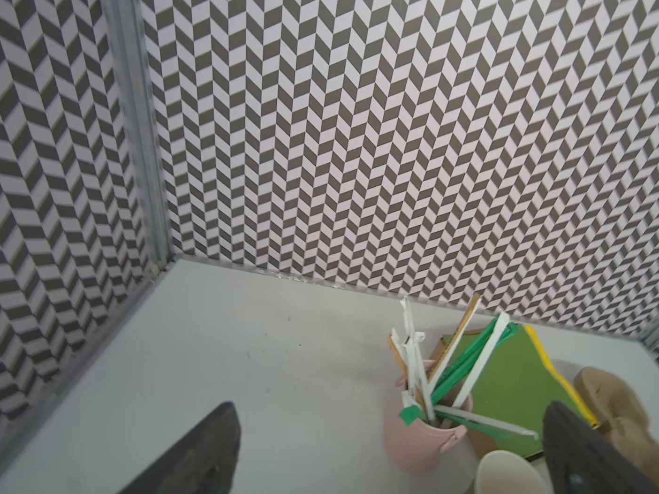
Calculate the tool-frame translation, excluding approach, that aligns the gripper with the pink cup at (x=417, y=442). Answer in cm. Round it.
The gripper should go 5 centimeters to the right and 31 centimeters down.

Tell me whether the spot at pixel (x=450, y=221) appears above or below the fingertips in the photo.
In the photo, the spot at pixel (x=450, y=221) is above the fingertips.

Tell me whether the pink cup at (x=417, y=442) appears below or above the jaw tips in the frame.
In the frame, the pink cup at (x=417, y=442) is below the jaw tips.

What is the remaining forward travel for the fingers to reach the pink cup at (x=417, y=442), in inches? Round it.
About 7 inches, forward only.

